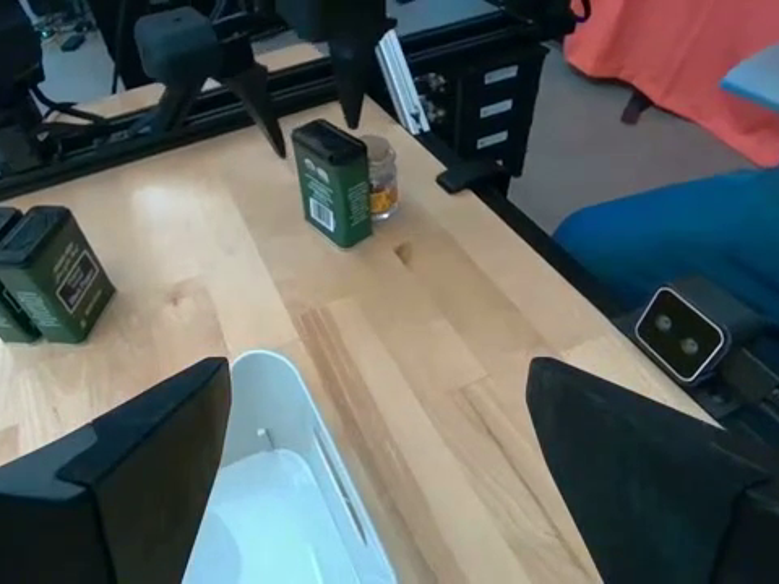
In the gripper's forward direction, the gap from the tips to the small jar measures 320 millimetres.
With respect to the gripper tips, the lateral displacement of the small jar is 32 millimetres right.
